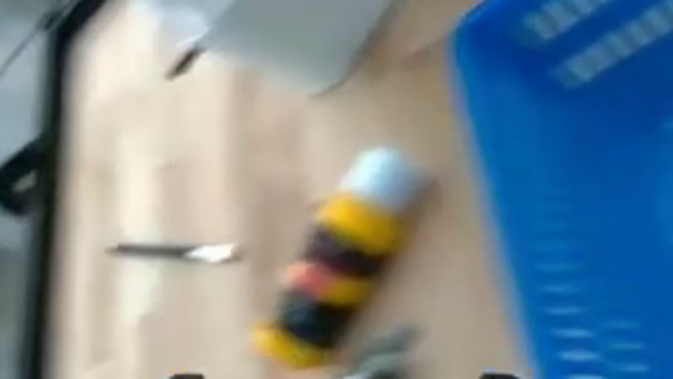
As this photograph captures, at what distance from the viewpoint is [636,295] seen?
0.816ft

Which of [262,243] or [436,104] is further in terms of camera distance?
[262,243]

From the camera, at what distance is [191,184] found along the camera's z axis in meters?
0.47

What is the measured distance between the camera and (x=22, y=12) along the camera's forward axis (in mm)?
3809

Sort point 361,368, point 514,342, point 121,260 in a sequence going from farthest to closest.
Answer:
point 121,260 > point 361,368 > point 514,342

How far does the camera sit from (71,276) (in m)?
0.55

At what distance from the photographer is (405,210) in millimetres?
326

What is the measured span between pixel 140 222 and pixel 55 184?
0.497ft

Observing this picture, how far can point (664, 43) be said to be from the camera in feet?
0.90

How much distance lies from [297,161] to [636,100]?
177mm

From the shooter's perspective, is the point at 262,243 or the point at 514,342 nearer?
the point at 514,342

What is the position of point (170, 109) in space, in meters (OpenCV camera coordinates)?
(-0.114, -0.054, 0.522)

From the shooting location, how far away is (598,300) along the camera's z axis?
239mm

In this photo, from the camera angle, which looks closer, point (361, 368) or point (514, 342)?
point (514, 342)

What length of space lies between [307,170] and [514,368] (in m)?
0.16

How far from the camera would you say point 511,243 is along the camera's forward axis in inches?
8.85

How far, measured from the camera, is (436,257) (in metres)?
0.32

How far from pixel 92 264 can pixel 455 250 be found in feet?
1.03

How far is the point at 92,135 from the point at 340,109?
28.4 centimetres

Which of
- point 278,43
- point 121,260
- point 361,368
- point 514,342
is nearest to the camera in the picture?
point 514,342

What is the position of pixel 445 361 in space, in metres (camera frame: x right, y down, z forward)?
(0.042, 0.067, 0.294)

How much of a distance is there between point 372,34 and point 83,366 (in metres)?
0.29

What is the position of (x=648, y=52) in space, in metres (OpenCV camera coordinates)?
(0.106, -0.046, 0.275)
